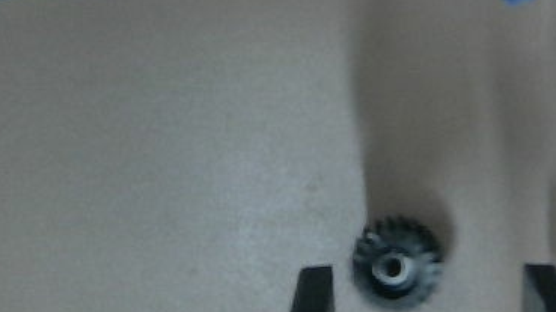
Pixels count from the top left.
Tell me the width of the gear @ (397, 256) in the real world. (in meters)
Looks like 0.02 meters.
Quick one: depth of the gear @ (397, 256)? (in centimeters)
About 18 centimeters from the camera.
